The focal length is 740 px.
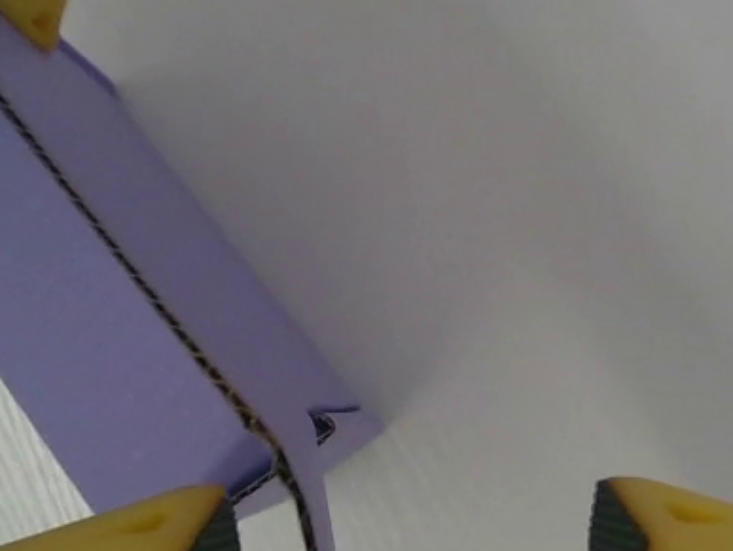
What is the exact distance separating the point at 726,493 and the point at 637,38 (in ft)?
0.485

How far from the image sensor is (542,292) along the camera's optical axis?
23.2 cm

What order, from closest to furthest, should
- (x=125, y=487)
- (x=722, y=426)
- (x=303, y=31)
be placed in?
(x=125, y=487), (x=722, y=426), (x=303, y=31)

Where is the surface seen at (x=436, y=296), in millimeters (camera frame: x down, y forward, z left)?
(6, 236, -23)

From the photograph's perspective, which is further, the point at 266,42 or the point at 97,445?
the point at 266,42

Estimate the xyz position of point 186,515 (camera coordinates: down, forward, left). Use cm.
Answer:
(2.6, 8.3, 2.0)

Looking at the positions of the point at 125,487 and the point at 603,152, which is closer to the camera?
the point at 125,487

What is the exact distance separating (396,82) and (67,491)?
0.548 ft

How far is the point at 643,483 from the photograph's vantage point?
0.289ft

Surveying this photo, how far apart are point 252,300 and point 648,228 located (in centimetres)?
12.7

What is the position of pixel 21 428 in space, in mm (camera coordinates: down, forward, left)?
(48, 241, 108)

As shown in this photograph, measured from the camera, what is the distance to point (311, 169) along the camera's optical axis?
0.245m

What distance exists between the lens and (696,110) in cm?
23.5

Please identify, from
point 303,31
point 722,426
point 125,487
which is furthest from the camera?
point 303,31

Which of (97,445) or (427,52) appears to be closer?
(97,445)

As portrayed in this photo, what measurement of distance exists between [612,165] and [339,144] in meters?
0.090

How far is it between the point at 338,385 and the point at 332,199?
60mm

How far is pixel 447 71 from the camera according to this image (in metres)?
0.246

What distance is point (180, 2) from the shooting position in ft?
0.850

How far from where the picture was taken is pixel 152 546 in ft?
0.251

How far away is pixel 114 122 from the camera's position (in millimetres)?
225

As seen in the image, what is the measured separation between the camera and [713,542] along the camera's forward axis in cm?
7.3

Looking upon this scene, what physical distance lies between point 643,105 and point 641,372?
87 millimetres
